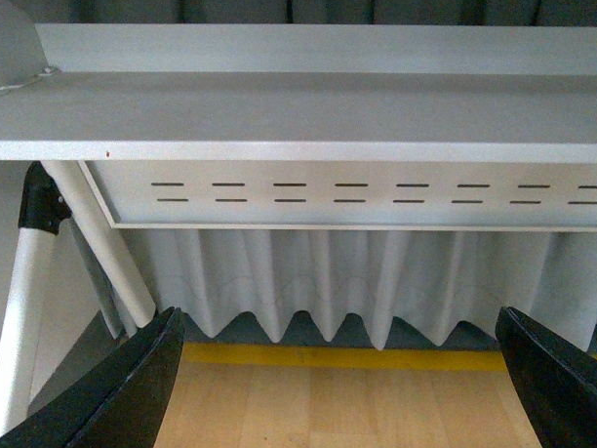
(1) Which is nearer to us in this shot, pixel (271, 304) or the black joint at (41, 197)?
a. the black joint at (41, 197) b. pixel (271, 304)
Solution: a. the black joint at (41, 197)
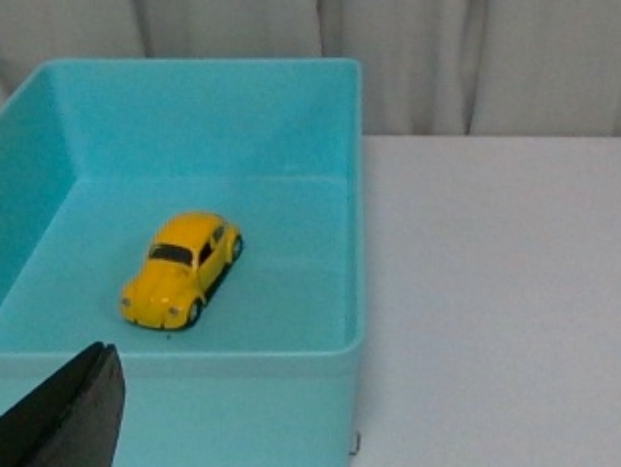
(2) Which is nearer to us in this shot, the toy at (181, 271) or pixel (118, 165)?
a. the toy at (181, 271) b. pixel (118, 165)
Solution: a. the toy at (181, 271)
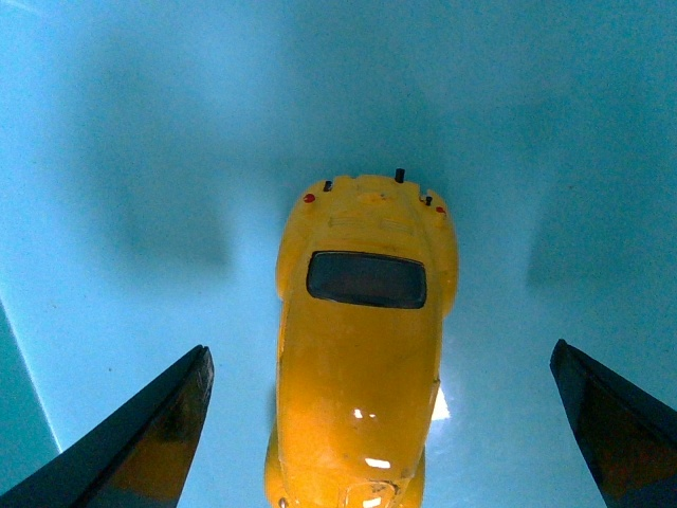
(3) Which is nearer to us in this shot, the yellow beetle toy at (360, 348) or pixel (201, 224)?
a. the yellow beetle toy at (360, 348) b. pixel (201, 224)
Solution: a. the yellow beetle toy at (360, 348)
